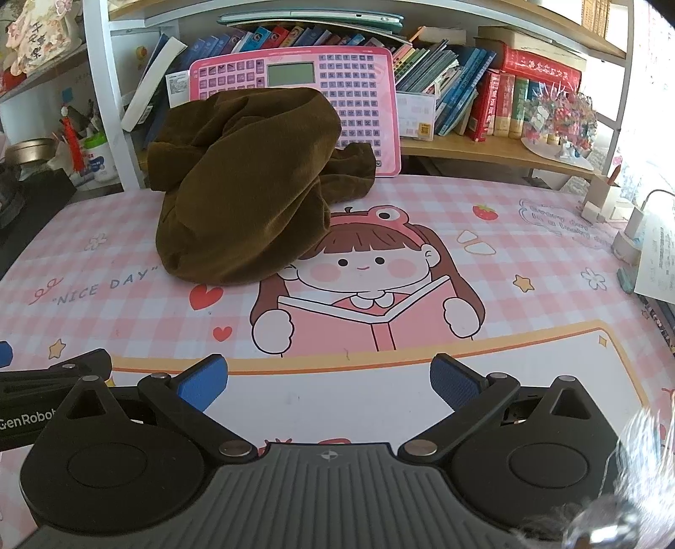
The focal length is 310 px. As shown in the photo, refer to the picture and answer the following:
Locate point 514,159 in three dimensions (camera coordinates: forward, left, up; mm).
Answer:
(457, -338, 216)

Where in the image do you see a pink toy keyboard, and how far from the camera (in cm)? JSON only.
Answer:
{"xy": [358, 95], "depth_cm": 40.8}

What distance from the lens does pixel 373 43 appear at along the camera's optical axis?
1.323 feet

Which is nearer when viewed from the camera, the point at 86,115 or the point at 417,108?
the point at 417,108

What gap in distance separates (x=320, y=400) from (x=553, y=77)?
0.691 m

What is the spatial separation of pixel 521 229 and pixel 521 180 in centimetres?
28.5

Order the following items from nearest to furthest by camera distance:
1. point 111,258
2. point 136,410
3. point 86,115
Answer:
1. point 136,410
2. point 111,258
3. point 86,115

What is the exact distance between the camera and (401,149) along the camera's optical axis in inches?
18.01

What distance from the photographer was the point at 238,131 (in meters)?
0.247

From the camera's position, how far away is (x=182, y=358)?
0.228 meters

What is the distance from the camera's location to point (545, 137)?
448 mm

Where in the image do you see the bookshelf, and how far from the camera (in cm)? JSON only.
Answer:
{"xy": [498, 148], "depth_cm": 48.3}

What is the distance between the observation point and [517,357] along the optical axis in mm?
220

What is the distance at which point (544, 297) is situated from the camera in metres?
0.266

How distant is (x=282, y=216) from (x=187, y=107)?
0.245 m

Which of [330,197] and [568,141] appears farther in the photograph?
[568,141]

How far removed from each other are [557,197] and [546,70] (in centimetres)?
26.4

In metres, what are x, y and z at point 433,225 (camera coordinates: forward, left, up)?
(0.357, -0.128, 0.067)

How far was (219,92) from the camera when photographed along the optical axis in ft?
1.080
